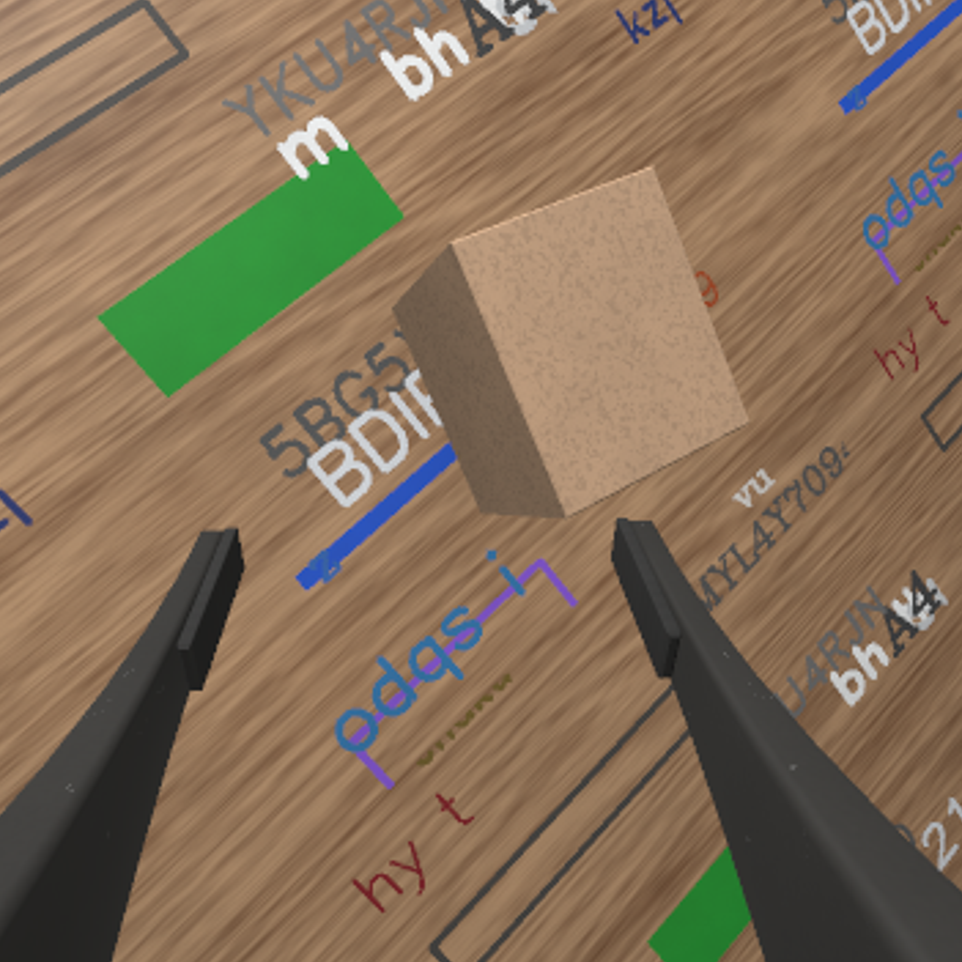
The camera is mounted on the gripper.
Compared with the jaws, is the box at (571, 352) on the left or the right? right
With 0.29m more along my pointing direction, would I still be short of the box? no
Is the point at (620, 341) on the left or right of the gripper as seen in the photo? right
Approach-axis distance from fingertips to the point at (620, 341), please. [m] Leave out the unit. 0.132
